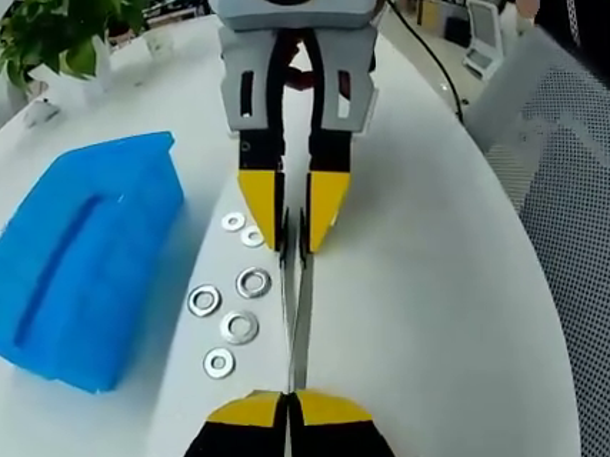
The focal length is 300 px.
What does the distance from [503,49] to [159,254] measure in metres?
2.120

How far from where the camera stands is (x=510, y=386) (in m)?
0.115

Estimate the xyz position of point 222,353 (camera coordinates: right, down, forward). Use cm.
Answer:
(-4.0, 6.1, 13.5)

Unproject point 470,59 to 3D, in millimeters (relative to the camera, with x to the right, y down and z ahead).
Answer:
(1182, -1220, 1656)

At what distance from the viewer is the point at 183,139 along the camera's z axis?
11.00 inches

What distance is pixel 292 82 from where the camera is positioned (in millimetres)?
185

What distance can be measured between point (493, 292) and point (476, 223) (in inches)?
2.19

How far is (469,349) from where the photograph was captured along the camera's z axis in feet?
0.433

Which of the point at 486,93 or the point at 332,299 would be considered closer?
the point at 332,299

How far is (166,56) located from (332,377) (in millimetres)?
712

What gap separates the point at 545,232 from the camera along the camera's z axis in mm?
205

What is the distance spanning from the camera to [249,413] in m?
0.086

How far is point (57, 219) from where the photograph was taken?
0.607 ft

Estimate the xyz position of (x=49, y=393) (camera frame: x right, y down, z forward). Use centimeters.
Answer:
(-15.3, 9.6, 11.1)

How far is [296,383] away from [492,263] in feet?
0.462

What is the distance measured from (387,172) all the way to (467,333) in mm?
136

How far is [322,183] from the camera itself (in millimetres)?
154

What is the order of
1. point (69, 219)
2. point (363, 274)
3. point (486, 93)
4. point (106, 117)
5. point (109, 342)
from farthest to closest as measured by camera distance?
point (106, 117) → point (486, 93) → point (69, 219) → point (363, 274) → point (109, 342)

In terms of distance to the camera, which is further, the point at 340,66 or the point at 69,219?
the point at 69,219

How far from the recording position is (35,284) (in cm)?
15.5

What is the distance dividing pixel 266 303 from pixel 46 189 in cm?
19.9

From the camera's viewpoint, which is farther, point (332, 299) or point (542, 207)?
point (542, 207)

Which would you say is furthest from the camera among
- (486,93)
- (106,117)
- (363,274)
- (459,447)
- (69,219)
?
(106,117)
